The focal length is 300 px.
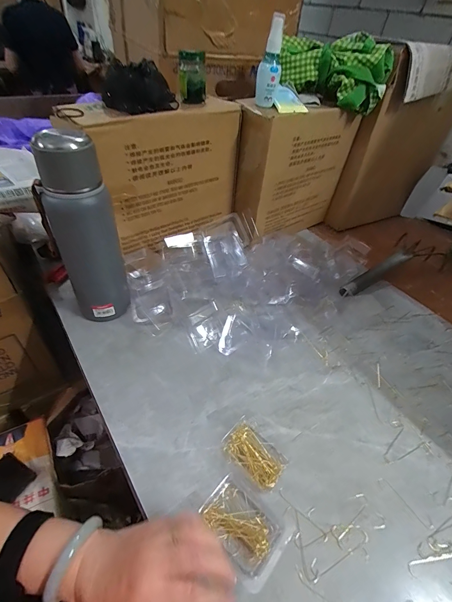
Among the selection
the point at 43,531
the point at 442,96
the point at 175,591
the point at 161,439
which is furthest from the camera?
the point at 442,96

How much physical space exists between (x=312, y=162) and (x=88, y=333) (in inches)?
21.84

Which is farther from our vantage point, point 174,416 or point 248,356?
point 248,356

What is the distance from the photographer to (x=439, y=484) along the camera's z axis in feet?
1.215

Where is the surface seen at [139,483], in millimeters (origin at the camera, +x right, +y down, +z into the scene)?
(-97, 207, 339)

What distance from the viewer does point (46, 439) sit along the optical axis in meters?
0.627

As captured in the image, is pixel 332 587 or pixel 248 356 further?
pixel 248 356

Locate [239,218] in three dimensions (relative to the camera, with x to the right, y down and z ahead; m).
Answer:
(0.028, -0.176, 0.637)

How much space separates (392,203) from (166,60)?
0.691 meters

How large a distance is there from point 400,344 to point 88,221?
1.763 ft

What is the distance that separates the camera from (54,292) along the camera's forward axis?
0.536m

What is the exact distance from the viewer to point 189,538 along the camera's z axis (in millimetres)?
255

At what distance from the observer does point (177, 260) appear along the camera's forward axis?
0.581m

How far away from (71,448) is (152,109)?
62.7cm

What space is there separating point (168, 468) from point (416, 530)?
0.936 ft

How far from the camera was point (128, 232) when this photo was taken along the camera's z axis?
0.526 meters

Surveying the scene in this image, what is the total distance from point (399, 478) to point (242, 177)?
21.95 inches

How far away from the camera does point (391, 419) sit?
0.422 metres

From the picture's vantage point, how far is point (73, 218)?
388 millimetres

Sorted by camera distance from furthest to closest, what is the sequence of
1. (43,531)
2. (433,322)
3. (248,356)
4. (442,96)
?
(442,96) > (433,322) > (248,356) > (43,531)

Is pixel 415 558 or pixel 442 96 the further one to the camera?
pixel 442 96

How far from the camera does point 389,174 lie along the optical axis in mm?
777

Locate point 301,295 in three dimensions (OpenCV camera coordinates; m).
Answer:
(0.142, -0.010, 0.566)
